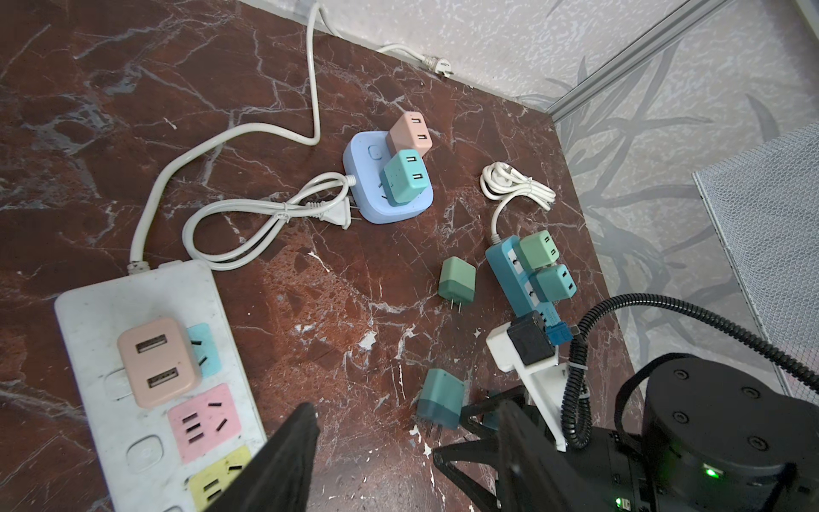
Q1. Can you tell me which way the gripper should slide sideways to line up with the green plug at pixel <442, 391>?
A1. right

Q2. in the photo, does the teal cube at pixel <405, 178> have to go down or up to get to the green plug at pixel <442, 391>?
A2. down

